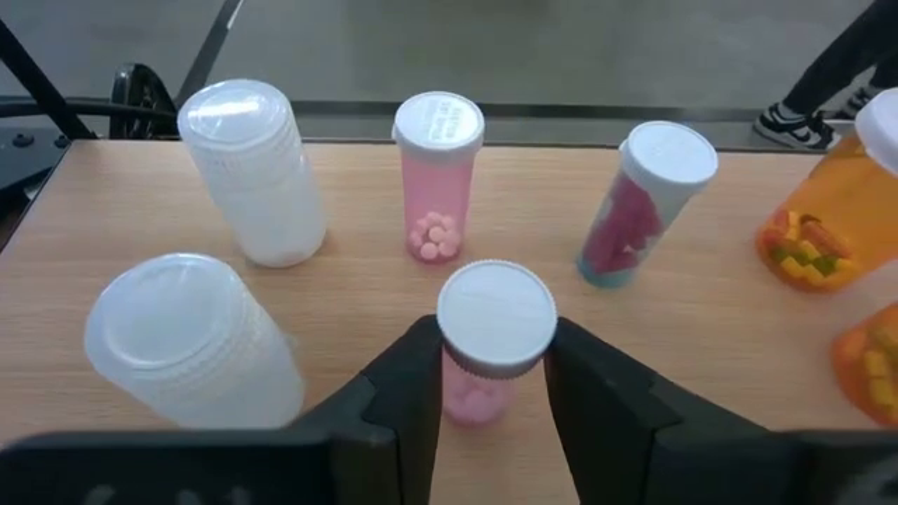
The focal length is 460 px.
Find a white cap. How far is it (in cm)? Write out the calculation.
Location: (497, 316)
Opposite edges: (452, 275), (538, 360)
Apparent span = √((538 - 452)² + (360 - 275)²) = 121 px
Actual span ≈ 2.5 cm
Distance = focal length × actual span / apparent span = 460 × 2.5 / 121 = 9.5 cm
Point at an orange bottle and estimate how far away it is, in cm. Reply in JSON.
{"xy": [828, 237], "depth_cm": 16.2}
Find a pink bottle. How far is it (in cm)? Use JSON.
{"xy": [438, 126], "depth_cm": 13.0}
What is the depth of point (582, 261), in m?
0.176
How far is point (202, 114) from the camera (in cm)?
12.9
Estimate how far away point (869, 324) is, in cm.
15.3
